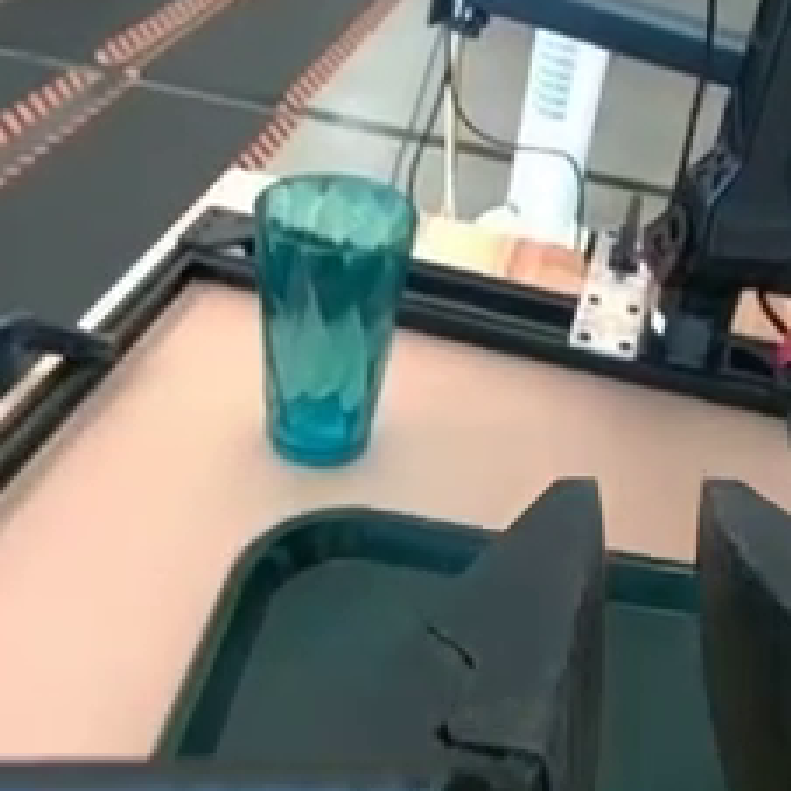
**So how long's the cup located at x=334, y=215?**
18.9 centimeters

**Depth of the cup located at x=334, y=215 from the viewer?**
69.4 centimeters

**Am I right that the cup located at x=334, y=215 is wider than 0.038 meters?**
yes

